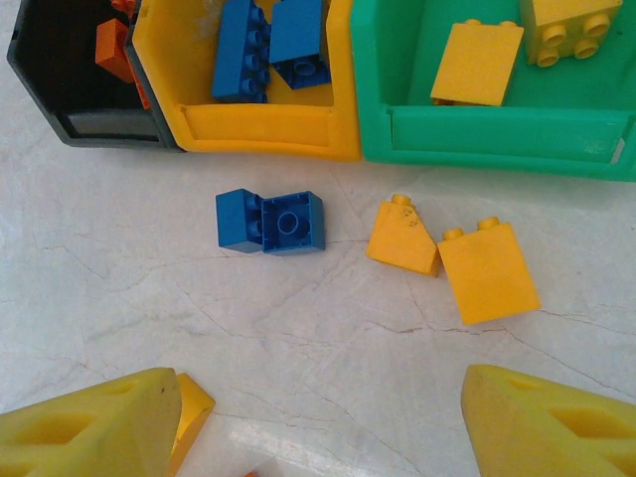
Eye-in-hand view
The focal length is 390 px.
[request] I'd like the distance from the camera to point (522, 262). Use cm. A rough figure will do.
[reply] 16 cm
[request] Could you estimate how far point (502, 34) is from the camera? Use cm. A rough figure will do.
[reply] 18 cm
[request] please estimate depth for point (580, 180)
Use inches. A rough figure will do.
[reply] 7 in
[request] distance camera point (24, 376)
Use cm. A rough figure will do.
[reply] 32 cm
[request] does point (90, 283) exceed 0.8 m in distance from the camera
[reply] No
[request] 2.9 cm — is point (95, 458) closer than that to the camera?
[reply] No
